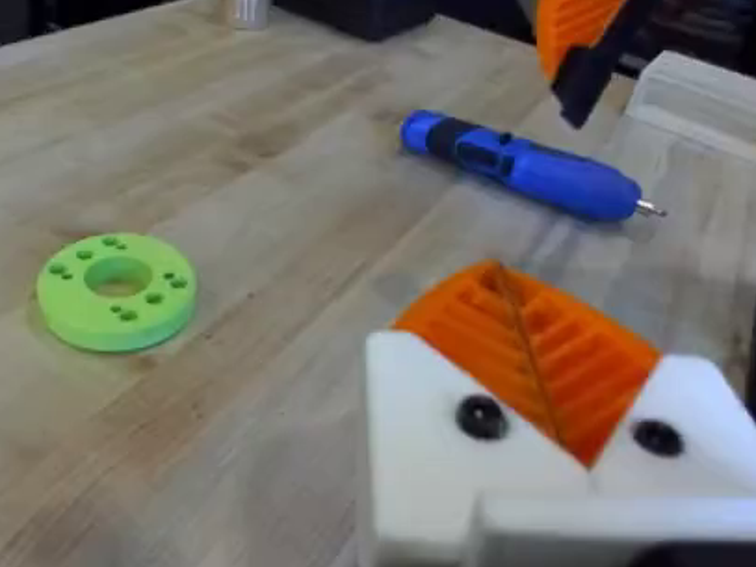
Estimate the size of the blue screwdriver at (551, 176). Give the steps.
True span ≈ 20.5 cm
Edges: (402, 127), (638, 206)
Span in the image = √((638 − 402)² + (206 − 127)²) = 249 px
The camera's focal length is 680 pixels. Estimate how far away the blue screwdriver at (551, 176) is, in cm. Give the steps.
Distance from the camera = focal length × true span ÷ span in the image = 680 × 20.5 ÷ 249 = 56.0 cm
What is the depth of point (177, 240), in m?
0.456
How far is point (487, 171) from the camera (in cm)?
57.5
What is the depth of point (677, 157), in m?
0.689
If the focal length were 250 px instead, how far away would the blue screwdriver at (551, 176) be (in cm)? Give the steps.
Distance from the camera = focal length × true span ÷ span in the image = 250 × 20.5 ÷ 249 = 20.6 cm
